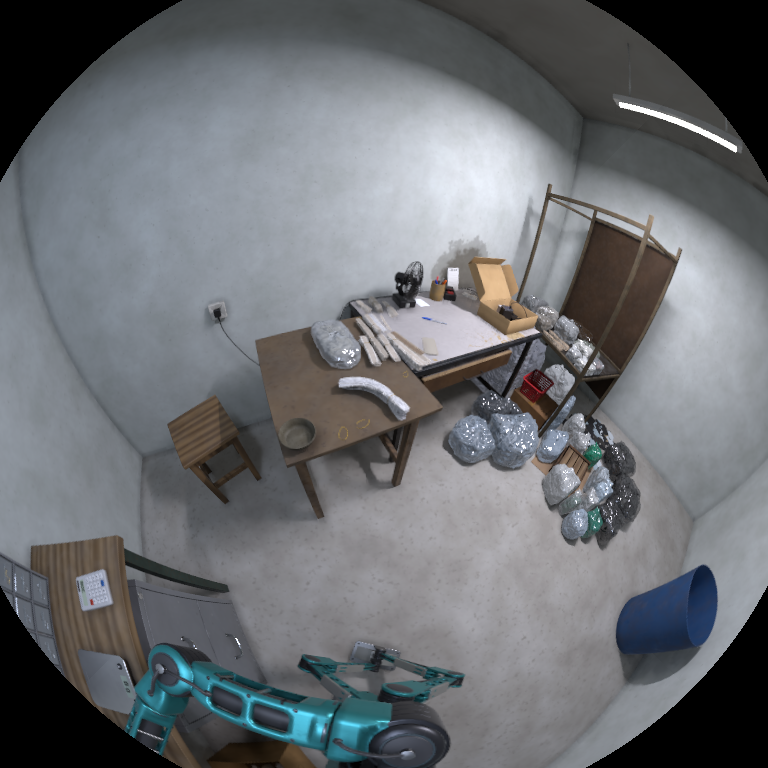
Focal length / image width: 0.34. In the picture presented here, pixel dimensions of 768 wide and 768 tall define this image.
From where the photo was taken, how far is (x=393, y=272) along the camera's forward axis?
4.705ft

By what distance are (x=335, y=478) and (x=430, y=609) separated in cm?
89.3

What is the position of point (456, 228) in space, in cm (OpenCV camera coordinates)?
(45.8, -98.2, 140.7)

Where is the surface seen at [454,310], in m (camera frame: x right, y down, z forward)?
(0.411, -0.428, 1.445)

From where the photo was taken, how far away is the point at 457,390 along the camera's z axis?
2.06 metres

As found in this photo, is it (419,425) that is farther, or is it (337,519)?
(419,425)

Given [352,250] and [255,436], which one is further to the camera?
[255,436]

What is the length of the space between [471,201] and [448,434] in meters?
1.56

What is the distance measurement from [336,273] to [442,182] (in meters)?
0.82

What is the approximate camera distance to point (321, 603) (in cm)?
89.6

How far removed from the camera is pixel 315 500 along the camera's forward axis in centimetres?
106.2

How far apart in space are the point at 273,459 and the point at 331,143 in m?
1.73

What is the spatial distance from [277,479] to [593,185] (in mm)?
3450

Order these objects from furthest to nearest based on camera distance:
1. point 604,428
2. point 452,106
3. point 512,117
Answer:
1. point 604,428
2. point 512,117
3. point 452,106

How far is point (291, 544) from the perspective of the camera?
1102mm

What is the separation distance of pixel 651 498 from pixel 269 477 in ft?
9.95

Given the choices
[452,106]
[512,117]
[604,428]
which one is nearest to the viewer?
[452,106]

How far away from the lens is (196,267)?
0.88 m

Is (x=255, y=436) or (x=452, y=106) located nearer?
(x=452, y=106)

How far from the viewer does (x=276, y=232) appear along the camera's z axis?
3.222ft

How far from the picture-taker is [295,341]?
108.8cm

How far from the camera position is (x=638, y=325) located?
48.27 inches

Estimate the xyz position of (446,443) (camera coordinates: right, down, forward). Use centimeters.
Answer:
(41.3, 39.4, 166.6)
